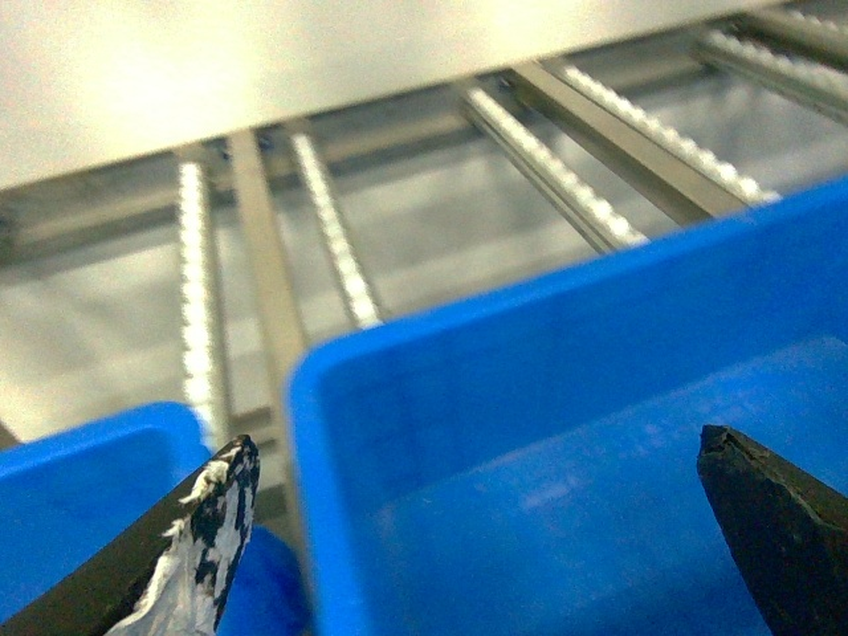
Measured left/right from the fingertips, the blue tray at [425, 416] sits 1.5 centimetres left.
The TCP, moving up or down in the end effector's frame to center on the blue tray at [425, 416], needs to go 13.0 centimetres down.
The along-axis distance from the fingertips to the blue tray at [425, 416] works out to 16.9 centimetres.
